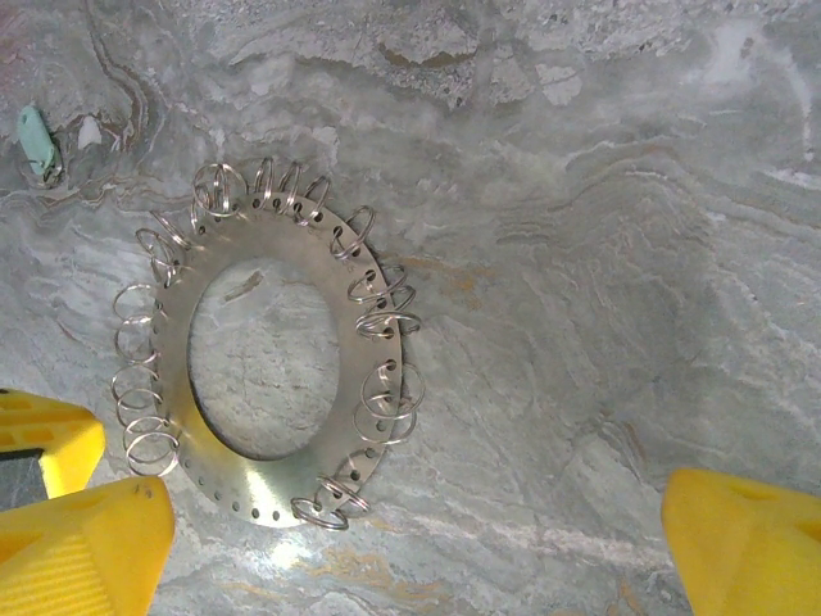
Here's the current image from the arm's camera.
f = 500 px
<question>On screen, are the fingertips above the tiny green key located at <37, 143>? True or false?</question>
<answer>false</answer>
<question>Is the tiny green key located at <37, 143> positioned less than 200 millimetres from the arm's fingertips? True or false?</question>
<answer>false</answer>
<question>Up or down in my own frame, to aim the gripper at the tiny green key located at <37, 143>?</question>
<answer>up</answer>
